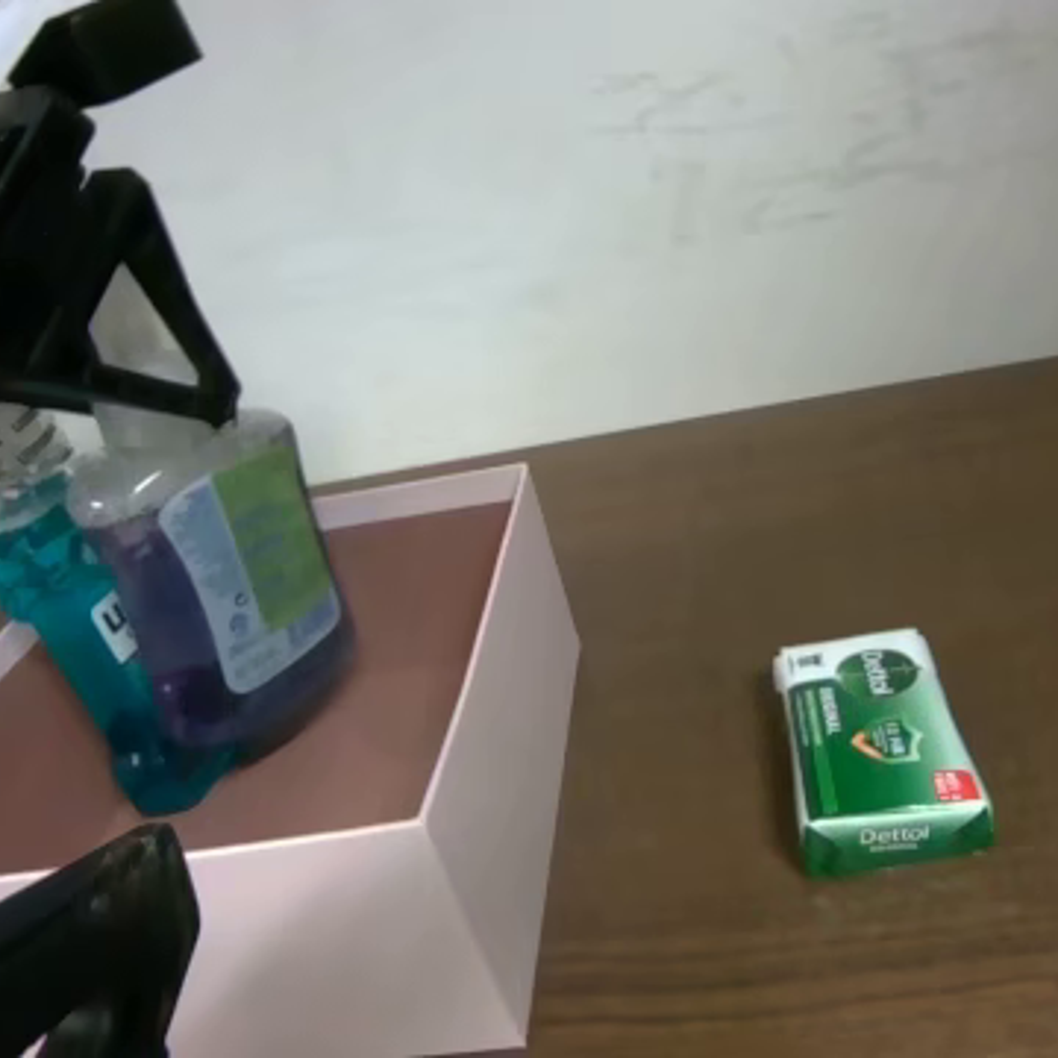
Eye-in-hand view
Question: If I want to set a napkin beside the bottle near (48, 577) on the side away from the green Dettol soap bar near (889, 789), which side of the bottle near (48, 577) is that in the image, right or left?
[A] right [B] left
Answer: B

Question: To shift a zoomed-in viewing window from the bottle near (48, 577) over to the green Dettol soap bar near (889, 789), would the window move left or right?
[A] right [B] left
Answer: A

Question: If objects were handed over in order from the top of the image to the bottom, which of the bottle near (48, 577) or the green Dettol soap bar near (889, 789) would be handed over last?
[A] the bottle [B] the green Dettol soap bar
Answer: B

